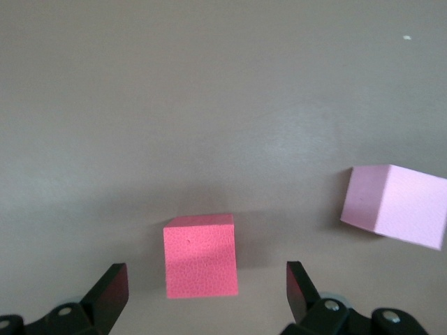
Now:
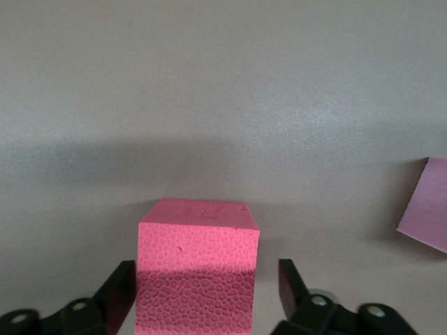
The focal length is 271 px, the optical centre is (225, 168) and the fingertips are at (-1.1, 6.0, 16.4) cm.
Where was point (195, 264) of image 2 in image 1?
[198, 249]
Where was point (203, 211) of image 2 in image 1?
[202, 220]
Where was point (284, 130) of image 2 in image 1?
[251, 161]
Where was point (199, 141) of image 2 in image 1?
[196, 176]
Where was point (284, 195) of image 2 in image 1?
[257, 205]
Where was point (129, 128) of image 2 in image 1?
[150, 173]
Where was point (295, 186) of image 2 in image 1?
[264, 198]
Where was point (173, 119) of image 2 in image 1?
[177, 164]
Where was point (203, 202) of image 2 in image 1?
[202, 215]
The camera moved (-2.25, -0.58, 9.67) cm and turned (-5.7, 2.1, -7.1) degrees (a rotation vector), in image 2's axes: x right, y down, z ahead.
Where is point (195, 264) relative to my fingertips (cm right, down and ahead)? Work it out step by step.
In image 1: (198, 249)
Lens distortion: small
Without the rotation = (198, 249) rotated by (5.7, -2.1, 7.1) degrees = (181, 216)
Parallax in y = 216 - 264 = -48 px
Pixels from centre = 216 - 168 = 48 px
Depth = (focal length × move down - pixels from centre × move ahead) / parallax = (271 × (-0.58) - 48 × 9.67) / (-48) = (-157.18 - 464.16) / (-48) = -621.34 / (-48) = 12.9 cm
Right of the camera = (x - centre x) × depth / focal length = (195 - 225) × 12.9 / 271 = -1.4 cm
Down from the camera = (y - centre y) × depth / focal length = (264 - 168) × 12.9 / 271 = 4.6 cm
Offset = (right, down, depth) - fingertips = (-1.4, 4.6, 12.9) - (-1.1, 6.0, 16.4) = (-0.3, -1.4, -3.5) cm
Between the fingers? maybe
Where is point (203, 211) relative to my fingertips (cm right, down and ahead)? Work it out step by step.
In image 1: (202, 220)
Lens distortion: small
Without the rotation = (202, 220) rotated by (5.7, -2.1, 7.1) degrees = (188, 189)
Parallax in y = 189 - 211 = -22 px
Pixels from centre = 189 - 168 = 21 px
Depth = (focal length × move down - pixels from centre × move ahead) / parallax = (271 × (-0.58) - 21 × 9.67) / (-22) = (-157.18 - 203.07) / (-22) = -360.25 / (-22) = 16.4 cm
Right of the camera = (x - centre x) × depth / focal length = (203 - 225) × 16.4 / 271 = -1.3 cm
Down from the camera = (y - centre y) × depth / focal length = (211 - 168) × 16.4 / 271 = 2.6 cm
Offset = (right, down, depth) - fingertips = (-1.3, 2.6, 16.4) - (-1.1, 6.0, 16.4) = (-0.2, -3.4, 0.0) cm
Between the fingers? no
